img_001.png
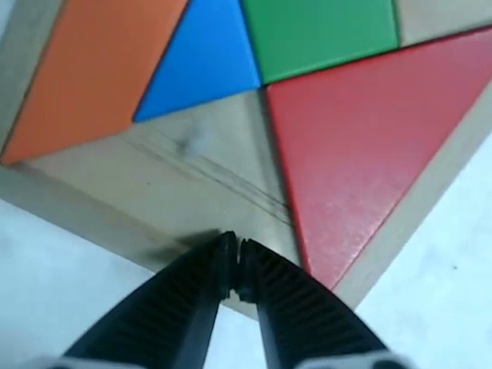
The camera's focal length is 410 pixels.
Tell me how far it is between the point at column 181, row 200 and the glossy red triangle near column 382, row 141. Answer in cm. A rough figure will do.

7 centimetres

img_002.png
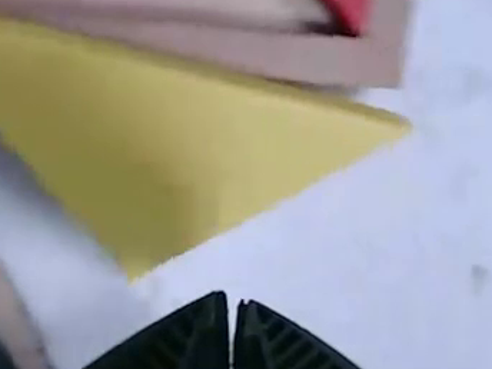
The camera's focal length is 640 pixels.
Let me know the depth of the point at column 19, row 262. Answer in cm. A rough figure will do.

16 centimetres

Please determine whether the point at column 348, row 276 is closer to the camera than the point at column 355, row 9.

no

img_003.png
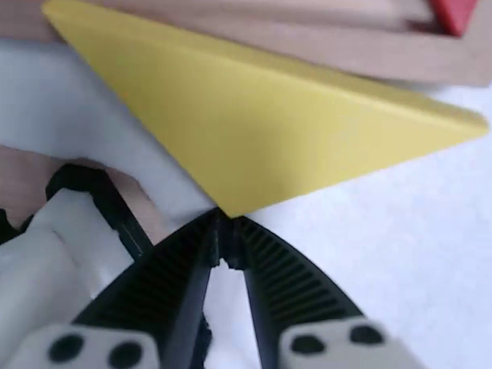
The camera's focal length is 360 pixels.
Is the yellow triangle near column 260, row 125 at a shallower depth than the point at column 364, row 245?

yes

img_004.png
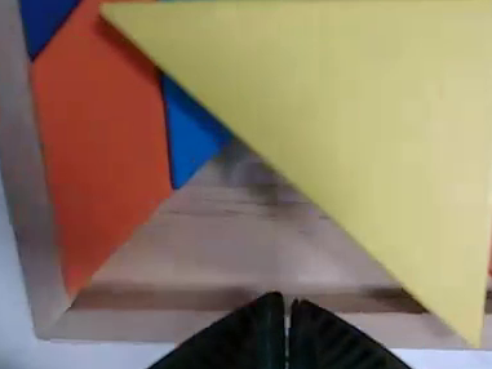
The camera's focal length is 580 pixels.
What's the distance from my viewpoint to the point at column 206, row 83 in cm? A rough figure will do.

11 centimetres

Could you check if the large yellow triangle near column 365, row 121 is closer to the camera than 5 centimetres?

no

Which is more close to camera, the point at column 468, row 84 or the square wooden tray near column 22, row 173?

the point at column 468, row 84

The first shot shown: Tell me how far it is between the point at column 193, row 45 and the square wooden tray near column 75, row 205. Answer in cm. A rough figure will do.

6 centimetres

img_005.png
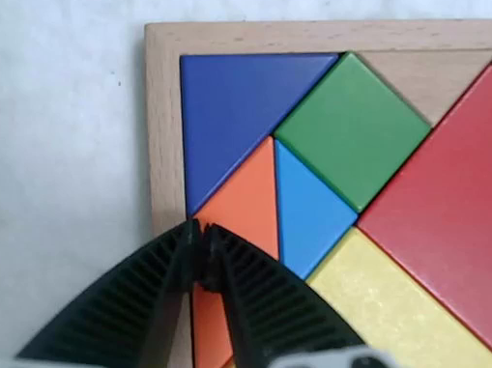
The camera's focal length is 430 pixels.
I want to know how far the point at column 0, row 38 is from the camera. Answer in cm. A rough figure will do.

13 centimetres

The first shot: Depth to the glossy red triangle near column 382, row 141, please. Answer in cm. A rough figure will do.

13 centimetres

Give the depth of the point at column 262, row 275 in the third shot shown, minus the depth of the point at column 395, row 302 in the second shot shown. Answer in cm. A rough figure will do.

-8 centimetres

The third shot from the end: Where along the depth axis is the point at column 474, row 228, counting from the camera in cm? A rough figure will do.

12 centimetres

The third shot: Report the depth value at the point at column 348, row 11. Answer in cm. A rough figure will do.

9 centimetres

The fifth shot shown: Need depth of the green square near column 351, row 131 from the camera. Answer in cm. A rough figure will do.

13 centimetres

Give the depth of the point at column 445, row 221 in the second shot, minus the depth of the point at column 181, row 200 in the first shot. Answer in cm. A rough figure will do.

3 centimetres

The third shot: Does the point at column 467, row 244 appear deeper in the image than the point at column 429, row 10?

yes

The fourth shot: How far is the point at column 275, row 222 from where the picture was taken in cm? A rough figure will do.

13 centimetres

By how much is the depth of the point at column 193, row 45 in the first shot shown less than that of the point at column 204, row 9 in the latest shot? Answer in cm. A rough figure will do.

2 centimetres

